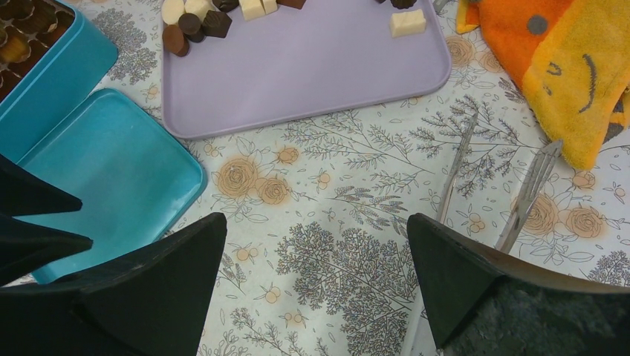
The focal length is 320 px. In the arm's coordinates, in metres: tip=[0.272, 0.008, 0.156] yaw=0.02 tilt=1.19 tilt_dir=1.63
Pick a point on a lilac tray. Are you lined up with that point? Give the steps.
Lilac tray: at (307, 62)
Spot straight below the gripper: (335, 253)
Offset right in the image ≈ -0.026 m
Offset up in the image ≈ 0.205 m
Image right, in the arm's axes = (cos(yaw), sin(yaw)) = (cos(0.02), sin(0.02)) = (1.000, 0.020)
Image up, in the arm's axes = (-sin(yaw), cos(yaw)) = (-0.020, 1.000)
Move = offset right × image right + offset up × image up = -0.026 × (1.000, 0.020) + 0.205 × (-0.020, 1.000) = (-0.030, 0.204) m
Target = tip + move = (0.272, 0.008) + (-0.030, 0.204) = (0.242, 0.212) m
Distance to move = √((-0.030)² + 0.204²) = 0.206 m
Lined up (within 0.02 m)? 0.206 ≥ 0.02, so no
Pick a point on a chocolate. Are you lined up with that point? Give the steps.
Chocolate: at (217, 21)
Spot straight below the gripper: (335, 253)
Offset right in the image ≈ -0.127 m
Offset up in the image ≈ 0.258 m
Image right, in the arm's axes = (cos(yaw), sin(yaw)) = (cos(0.02), sin(0.02)) = (1.000, 0.020)
Image up, in the arm's axes = (-sin(yaw), cos(yaw)) = (-0.020, 1.000)
Move = offset right × image right + offset up × image up = -0.127 × (1.000, 0.020) + 0.258 × (-0.020, 1.000) = (-0.132, 0.255) m
Target = tip + move = (0.272, 0.008) + (-0.132, 0.255) = (0.140, 0.263) m
Distance to move = √((-0.132)² + 0.255²) = 0.287 m
Lined up (within 0.02 m)? 0.287 ≥ 0.02, so no
